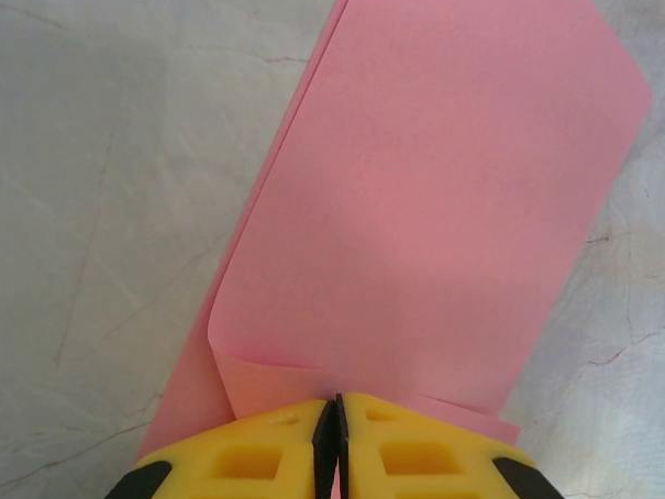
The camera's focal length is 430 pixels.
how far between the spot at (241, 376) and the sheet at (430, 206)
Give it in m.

Close to 0.051 m.

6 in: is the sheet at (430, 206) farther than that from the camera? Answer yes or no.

No

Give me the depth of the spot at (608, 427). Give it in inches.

Approximately 6.9 in.

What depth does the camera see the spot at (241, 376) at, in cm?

It's roughly 7.7 cm from the lens.

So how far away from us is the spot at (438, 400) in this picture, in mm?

Somewhere near 110 mm.

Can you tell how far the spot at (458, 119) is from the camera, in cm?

The depth is 9.0 cm.

